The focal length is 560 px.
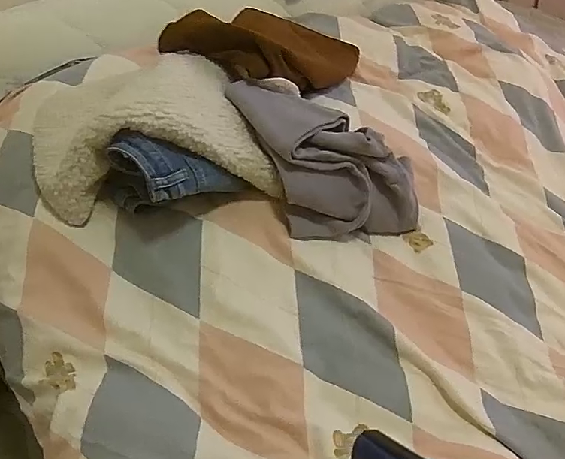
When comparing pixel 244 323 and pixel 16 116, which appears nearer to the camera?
pixel 244 323

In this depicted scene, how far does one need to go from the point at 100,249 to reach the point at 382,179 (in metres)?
0.395

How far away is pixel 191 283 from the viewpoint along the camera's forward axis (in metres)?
0.702

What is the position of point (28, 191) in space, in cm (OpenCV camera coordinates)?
(-37.1, -6.3, 76.9)

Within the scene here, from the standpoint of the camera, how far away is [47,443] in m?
0.557

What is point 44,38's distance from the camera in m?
1.008

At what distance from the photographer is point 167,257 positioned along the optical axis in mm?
721

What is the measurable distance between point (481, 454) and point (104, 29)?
101.3 centimetres

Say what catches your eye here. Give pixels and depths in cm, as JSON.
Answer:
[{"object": "grey garment", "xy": [340, 170], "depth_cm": 74.7}, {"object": "checked quilt", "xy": [333, 301], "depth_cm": 70.1}, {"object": "cream fleece", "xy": [152, 128], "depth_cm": 68.8}, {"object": "brown garment", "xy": [258, 42], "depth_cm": 82.8}]

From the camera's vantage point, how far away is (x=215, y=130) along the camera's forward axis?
729 mm

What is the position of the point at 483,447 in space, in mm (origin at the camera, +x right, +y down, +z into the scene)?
(235, 232, 568)

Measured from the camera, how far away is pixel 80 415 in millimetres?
568

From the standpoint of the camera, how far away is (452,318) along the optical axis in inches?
27.85

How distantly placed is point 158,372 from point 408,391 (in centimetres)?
29.1

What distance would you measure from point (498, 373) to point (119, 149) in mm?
548

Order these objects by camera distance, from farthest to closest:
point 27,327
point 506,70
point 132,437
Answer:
point 506,70 > point 27,327 > point 132,437

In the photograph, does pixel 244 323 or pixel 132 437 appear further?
pixel 244 323

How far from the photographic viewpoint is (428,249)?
2.567ft
